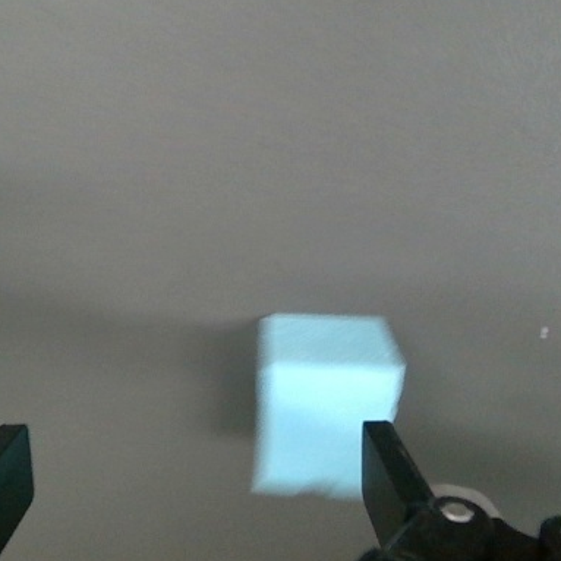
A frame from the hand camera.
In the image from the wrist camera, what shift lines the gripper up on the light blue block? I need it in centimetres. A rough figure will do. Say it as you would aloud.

Right five centimetres, up zero centimetres.

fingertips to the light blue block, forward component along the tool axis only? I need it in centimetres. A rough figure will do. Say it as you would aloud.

Seven centimetres.

